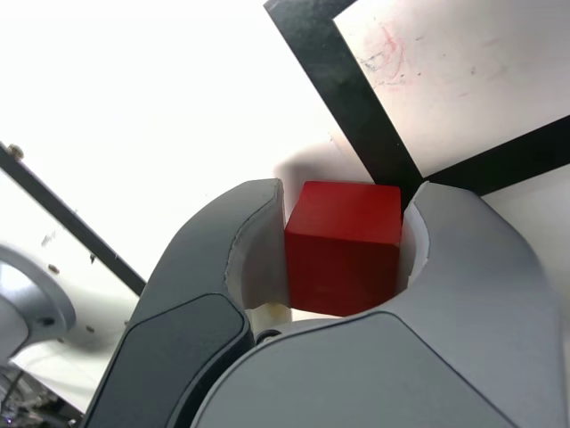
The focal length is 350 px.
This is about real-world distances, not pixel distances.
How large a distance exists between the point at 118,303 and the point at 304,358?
0.246 meters

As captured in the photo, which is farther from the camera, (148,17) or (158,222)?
(158,222)

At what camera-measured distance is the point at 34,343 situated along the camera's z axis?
0.294m

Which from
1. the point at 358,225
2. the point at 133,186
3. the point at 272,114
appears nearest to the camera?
the point at 358,225

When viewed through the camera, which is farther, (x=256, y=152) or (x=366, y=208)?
(x=256, y=152)

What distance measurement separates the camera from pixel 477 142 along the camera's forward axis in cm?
12.9

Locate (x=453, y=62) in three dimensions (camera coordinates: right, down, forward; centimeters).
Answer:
(5.8, -5.1, 11.7)

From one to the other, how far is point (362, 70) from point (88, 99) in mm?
129

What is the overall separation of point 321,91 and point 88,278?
22.0 cm

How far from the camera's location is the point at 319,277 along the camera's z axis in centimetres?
12.4

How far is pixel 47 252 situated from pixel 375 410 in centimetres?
27.2

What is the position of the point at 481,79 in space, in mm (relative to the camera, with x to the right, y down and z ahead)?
(68, -46, 117)

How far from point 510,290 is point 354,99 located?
0.091 metres

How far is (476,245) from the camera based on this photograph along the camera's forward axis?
0.076m

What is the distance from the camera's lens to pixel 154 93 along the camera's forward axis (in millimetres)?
154

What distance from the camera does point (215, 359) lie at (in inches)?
2.46

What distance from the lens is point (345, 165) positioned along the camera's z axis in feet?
0.488

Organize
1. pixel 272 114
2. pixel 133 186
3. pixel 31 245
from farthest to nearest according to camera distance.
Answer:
pixel 31 245 → pixel 133 186 → pixel 272 114

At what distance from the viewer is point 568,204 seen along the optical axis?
0.435 feet

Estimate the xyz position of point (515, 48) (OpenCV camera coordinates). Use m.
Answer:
(0.075, -0.053, 0.110)

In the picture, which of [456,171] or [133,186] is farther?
[133,186]

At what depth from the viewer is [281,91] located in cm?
13.8

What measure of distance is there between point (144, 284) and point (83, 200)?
0.070m
